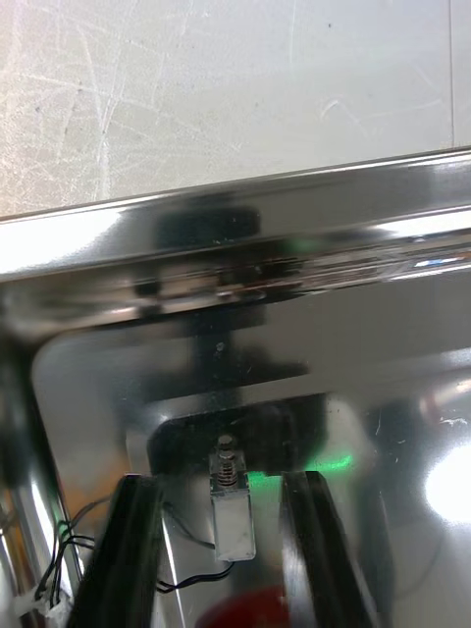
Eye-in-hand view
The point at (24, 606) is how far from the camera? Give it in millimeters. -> ~106 mm
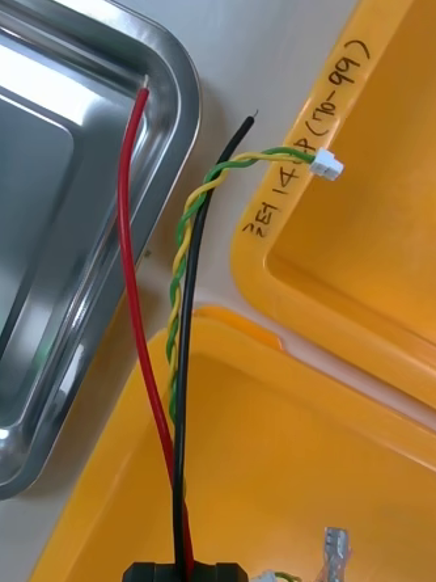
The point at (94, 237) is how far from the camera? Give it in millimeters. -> ~272 mm
